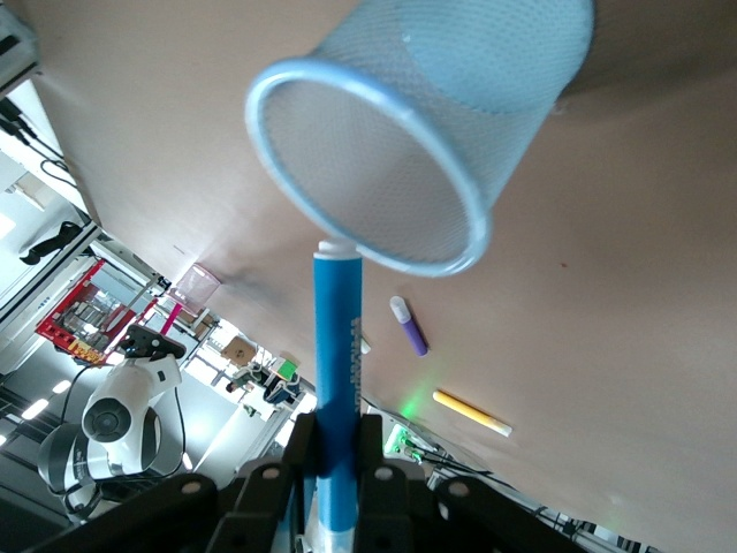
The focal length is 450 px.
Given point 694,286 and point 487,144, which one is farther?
point 694,286

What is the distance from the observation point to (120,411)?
25.34 inches

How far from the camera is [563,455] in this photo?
63.3 cm

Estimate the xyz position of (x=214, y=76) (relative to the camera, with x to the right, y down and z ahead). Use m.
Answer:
(-0.117, -0.150, 0.330)

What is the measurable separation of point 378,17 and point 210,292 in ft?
3.444

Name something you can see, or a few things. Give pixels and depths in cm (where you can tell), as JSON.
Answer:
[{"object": "blue cup", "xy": [415, 149]}, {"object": "blue marker", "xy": [337, 379], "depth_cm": 13.8}]

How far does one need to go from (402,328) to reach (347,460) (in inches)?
16.83

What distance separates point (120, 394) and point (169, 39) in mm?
538

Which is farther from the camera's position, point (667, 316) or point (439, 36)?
point (667, 316)

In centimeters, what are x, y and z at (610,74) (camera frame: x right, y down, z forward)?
(9.2, -7.8, 16.9)

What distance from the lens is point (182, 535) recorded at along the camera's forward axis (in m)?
0.102

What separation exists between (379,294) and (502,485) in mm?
906

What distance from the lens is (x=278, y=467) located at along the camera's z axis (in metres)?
0.121

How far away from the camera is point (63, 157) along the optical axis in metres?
0.924

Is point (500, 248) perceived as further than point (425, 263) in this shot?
Yes

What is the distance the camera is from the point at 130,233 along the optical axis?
1.284 metres

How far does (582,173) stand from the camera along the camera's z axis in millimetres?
215

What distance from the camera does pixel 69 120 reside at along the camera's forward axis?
0.657 metres
